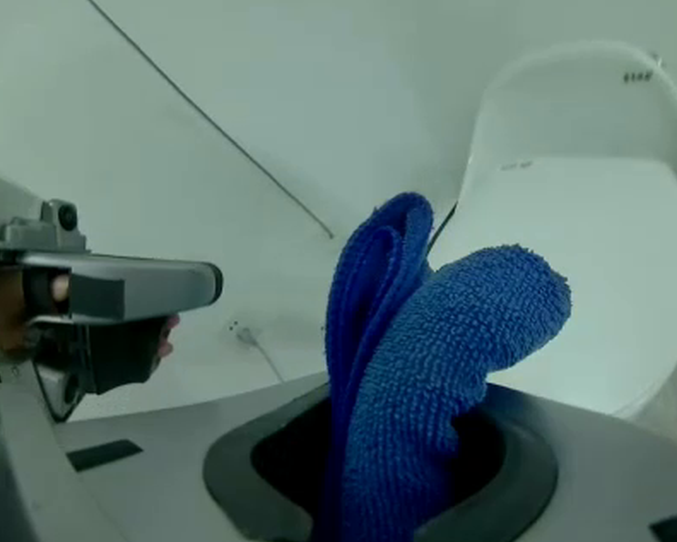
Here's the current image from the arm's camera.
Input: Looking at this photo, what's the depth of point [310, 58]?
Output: 60.0 centimeters.
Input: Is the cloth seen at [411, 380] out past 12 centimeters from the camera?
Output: No.
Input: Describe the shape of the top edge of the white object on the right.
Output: Its top edge is a smooth, rounded arch.
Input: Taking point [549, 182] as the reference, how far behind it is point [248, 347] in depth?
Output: 35.9 centimeters.
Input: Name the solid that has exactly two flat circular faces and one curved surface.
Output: A cylinder or a conical frustum
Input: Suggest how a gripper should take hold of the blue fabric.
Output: Pinch a raised fold and pull gently
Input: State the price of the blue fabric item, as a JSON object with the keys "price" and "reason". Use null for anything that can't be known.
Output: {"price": null, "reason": "The photo doesn't show what it cost."}
